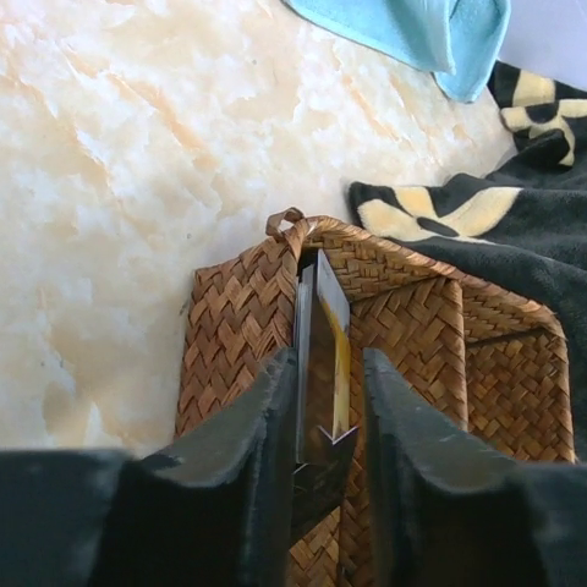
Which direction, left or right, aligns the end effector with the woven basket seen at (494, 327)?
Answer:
right
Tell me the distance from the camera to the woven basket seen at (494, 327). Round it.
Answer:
12 inches
